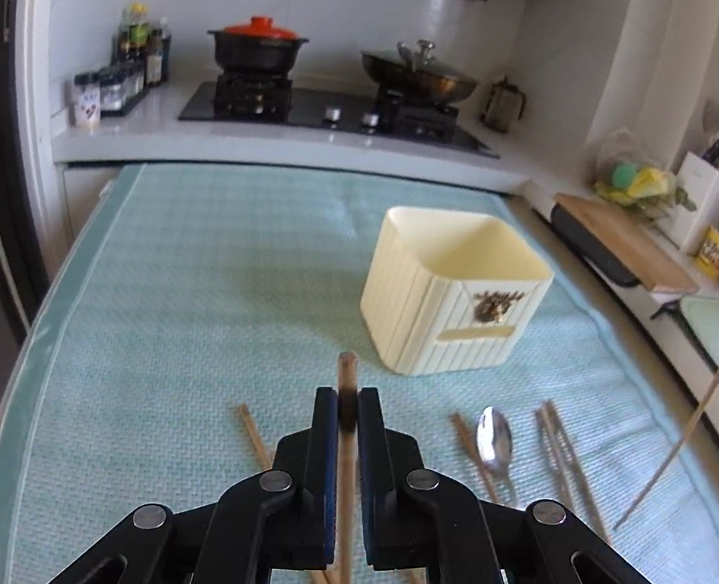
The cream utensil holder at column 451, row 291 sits 338 mm from the camera.
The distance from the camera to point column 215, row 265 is 478 mm.
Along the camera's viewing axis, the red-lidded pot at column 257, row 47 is 773 mm out.
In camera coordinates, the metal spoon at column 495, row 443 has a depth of 338 mm.
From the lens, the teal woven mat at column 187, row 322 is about 391 mm away.
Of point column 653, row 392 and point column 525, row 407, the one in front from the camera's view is point column 525, row 407.
